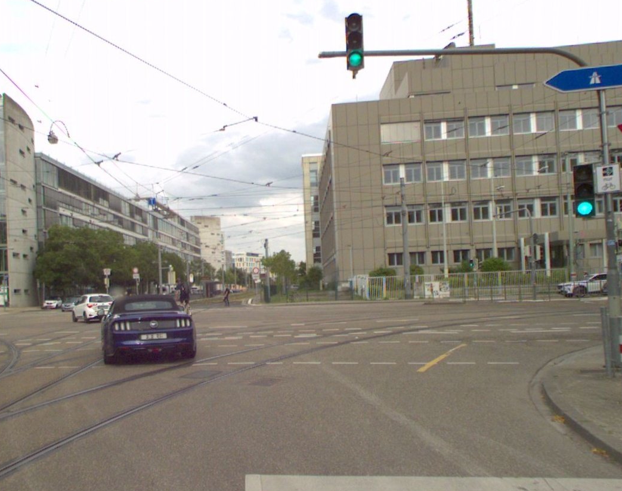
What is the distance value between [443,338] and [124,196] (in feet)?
59.0

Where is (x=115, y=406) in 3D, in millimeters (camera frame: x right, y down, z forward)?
(-2438, 1971, 6745)

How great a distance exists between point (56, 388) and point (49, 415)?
1961 millimetres

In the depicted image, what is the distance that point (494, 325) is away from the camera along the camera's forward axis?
18.1m

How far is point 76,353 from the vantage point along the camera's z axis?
12839 millimetres

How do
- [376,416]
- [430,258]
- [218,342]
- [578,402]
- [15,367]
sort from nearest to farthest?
[376,416]
[578,402]
[15,367]
[218,342]
[430,258]

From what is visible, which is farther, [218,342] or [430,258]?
[430,258]

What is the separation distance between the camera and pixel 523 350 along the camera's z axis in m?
12.3

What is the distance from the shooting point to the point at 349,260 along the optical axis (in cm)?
6707

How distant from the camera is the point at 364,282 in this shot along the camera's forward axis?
51322 mm

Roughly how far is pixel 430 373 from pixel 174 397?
171 inches

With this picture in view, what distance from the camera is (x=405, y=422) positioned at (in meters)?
6.38

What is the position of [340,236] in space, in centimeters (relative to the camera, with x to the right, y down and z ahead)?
(278, -83, 6723)

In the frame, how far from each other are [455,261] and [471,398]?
202ft

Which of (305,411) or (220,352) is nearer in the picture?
(305,411)

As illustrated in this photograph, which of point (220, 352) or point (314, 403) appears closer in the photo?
point (314, 403)

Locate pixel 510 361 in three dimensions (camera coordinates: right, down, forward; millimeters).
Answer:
(3447, 2071, 10994)

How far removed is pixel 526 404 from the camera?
7.48 m

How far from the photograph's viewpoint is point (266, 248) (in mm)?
62396

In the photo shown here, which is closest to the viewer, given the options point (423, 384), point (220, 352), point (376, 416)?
point (376, 416)

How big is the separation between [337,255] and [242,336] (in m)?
52.0

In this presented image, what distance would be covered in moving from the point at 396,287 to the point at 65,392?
47799 mm

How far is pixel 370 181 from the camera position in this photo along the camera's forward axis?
67.8m
